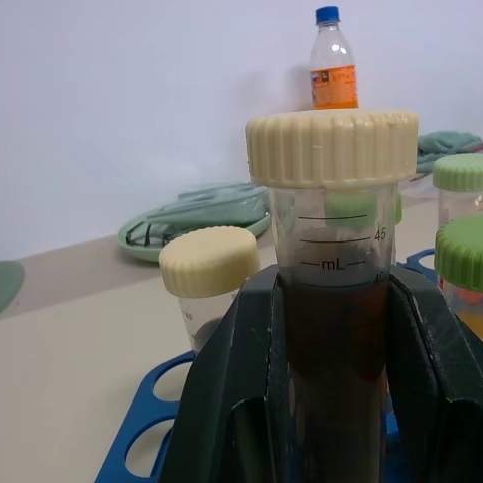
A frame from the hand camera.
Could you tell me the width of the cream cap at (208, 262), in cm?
Best guess: 3.7 centimetres.
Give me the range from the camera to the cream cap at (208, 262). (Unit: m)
The depth is 0.138 metres.
